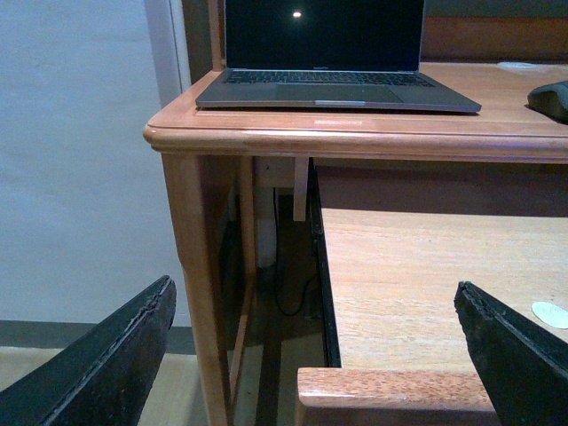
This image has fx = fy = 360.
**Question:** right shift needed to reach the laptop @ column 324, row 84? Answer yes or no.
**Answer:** yes

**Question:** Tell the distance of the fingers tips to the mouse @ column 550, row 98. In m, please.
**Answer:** 0.405 m

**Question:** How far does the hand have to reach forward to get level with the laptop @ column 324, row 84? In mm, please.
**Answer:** 387 mm

